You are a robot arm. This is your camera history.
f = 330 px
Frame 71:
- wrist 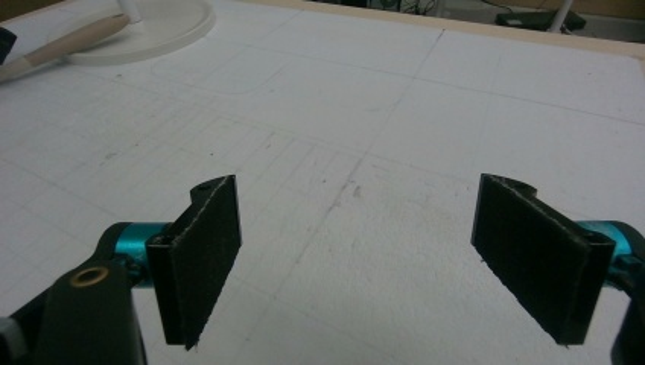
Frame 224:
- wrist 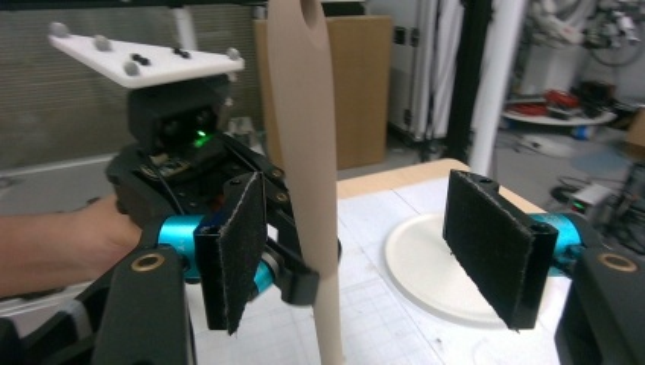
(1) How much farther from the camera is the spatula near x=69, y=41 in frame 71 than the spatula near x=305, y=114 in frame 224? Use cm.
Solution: 26.2
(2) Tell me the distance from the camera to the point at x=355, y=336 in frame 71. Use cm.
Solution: 16.0
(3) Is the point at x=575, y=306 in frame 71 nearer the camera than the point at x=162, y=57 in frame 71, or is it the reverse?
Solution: point at x=575, y=306 in frame 71
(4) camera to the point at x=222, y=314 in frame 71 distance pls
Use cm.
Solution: 17.1
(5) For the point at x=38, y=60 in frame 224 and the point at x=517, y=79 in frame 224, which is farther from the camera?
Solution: point at x=517, y=79 in frame 224
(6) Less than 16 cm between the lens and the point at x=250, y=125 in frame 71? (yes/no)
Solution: no
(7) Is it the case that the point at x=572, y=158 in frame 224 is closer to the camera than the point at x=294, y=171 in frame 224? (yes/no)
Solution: no
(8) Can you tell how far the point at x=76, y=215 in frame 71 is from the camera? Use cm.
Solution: 22.3
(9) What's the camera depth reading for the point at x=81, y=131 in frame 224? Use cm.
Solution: 223.1
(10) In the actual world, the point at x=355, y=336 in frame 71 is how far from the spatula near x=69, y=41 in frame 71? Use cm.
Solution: 43.7
